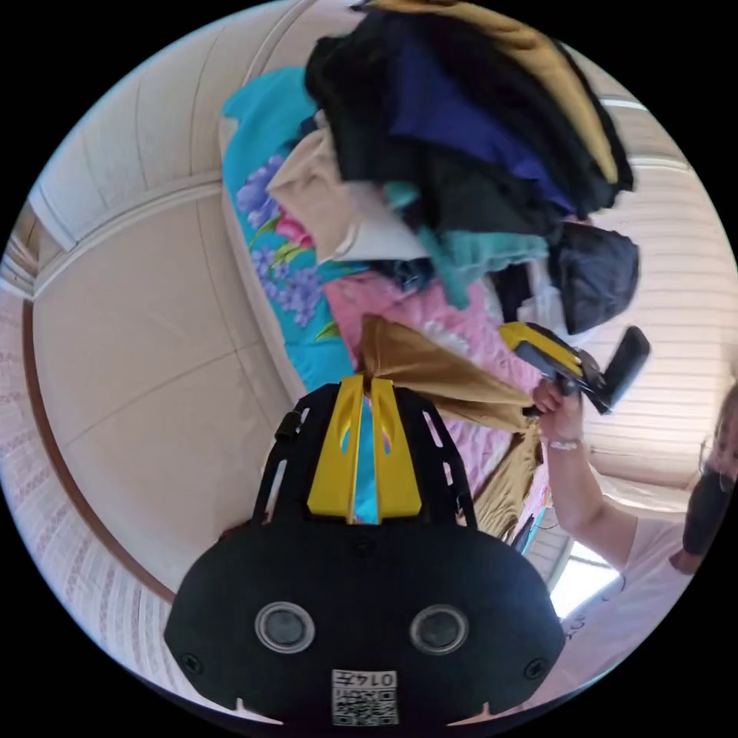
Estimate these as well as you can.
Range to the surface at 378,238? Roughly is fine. ~19 centimeters.
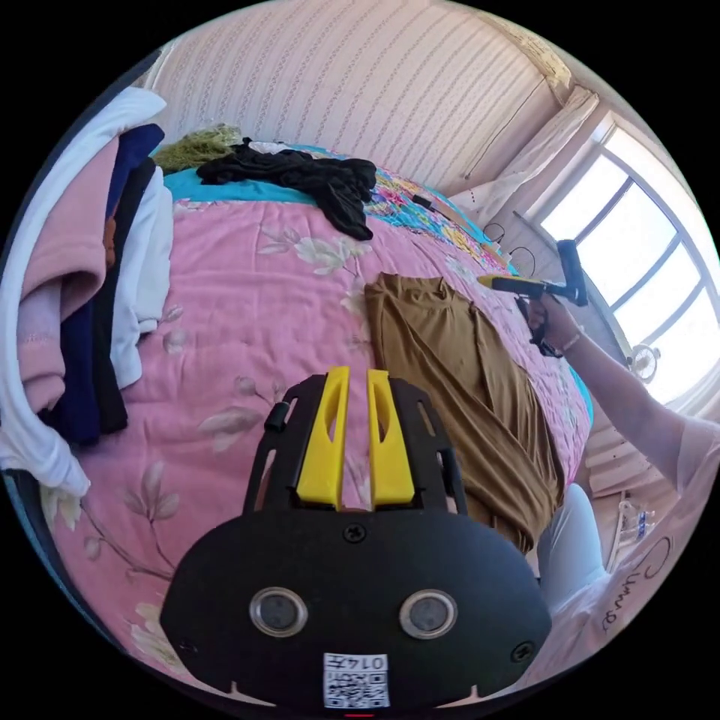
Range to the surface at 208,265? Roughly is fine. ~23 centimeters.
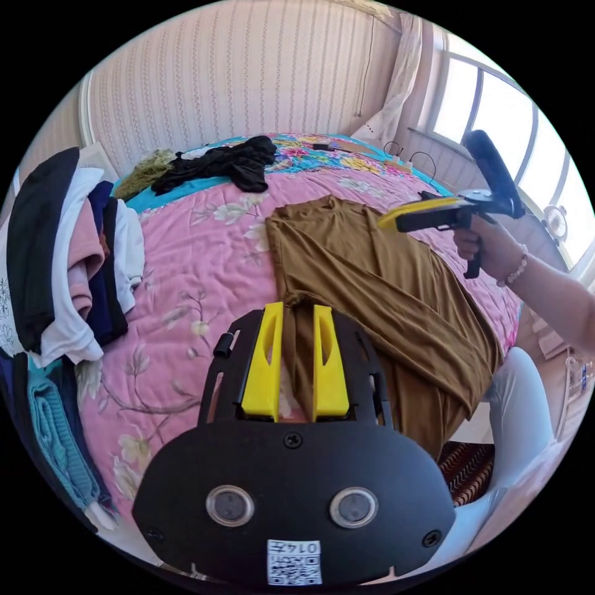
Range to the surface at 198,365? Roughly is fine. ~21 centimeters.
